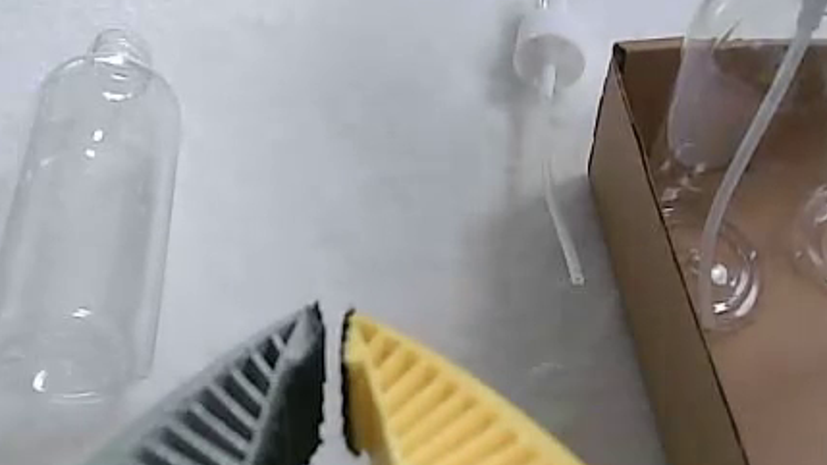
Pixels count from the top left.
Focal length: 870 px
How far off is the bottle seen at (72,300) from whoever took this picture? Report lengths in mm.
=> 239 mm.
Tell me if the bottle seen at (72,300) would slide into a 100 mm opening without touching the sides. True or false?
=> True.
